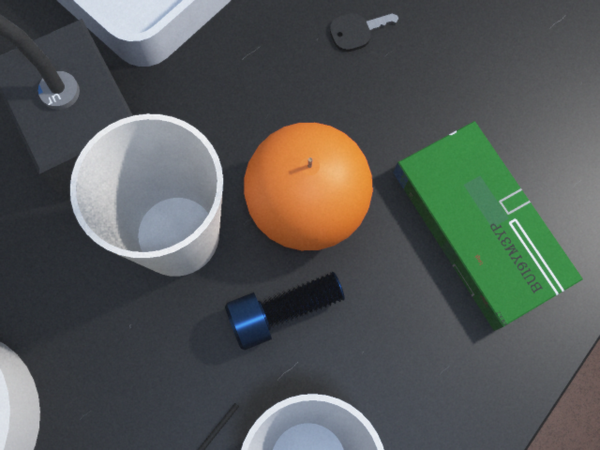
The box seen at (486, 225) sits 0.44 meters from the camera.
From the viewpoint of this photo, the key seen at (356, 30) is 0.50 meters away.
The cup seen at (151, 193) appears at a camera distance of 0.45 meters.
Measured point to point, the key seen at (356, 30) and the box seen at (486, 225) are 0.17 meters apart.
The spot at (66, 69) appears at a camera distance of 0.43 meters.
